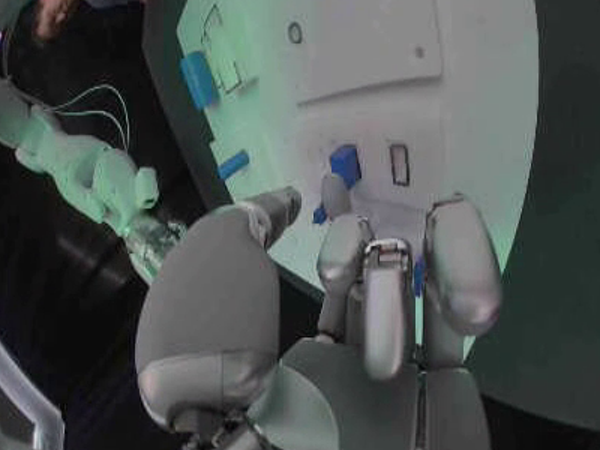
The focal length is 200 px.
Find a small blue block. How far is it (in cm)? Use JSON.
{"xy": [344, 164], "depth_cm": 13.2}
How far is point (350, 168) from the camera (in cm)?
13.7
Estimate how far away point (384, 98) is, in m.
0.112
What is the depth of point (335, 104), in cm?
13.6
